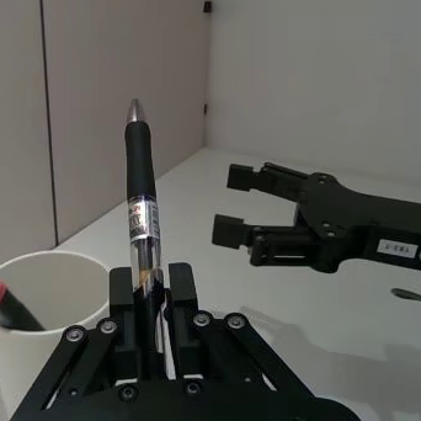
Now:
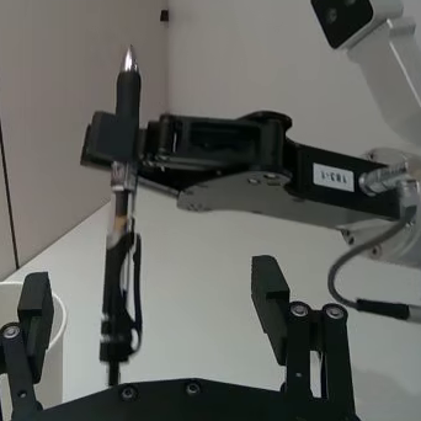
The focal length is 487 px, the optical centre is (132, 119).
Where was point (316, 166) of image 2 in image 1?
moved
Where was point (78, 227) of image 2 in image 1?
[116, 210]
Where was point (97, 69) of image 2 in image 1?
[142, 57]
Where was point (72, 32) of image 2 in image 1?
[119, 19]
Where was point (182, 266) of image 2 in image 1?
[219, 253]
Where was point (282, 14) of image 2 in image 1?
[328, 8]
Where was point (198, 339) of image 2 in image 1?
hidden
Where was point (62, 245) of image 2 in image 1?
[101, 226]
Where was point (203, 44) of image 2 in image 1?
[245, 37]
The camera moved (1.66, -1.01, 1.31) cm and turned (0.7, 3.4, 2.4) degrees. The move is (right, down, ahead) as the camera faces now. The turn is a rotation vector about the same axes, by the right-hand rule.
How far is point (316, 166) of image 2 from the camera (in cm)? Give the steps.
Match in image 1: it moved, so can't triangulate
Depth by eye ~ 21.9 cm
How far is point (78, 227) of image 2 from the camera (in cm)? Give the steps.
Match in image 1: (116, 210)
Lens distortion: small
With the camera's turn undone = (116, 210) rotated by (-0.7, -3.4, -2.4) degrees = (91, 218)
Shift in x = 91 - 78 = 13 px
Pixels from centre = 91 - 132 = -41 px
Depth = (focal length * move right - pixels from centre * move ahead) / shift = (487 * 1.66 - (-41) * 1.31) / 13 = (808.42 - (-53.71)) / 13 = 862.13 / 13 = 66.3 cm
